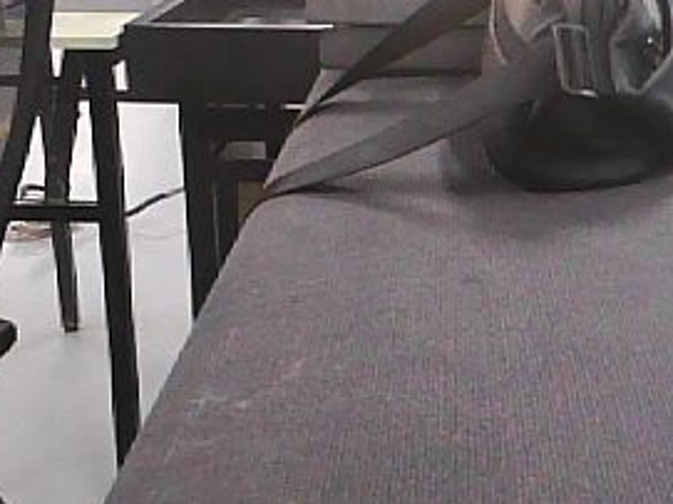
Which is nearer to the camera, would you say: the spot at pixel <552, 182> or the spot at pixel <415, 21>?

spot at pixel <552, 182>

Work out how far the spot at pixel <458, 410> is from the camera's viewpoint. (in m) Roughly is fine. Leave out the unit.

0.48

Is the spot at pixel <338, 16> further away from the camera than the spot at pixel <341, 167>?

Yes

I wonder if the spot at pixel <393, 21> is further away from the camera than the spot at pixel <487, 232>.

Yes

